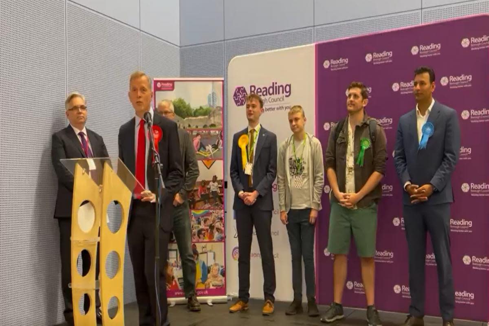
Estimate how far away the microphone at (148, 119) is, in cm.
256.2
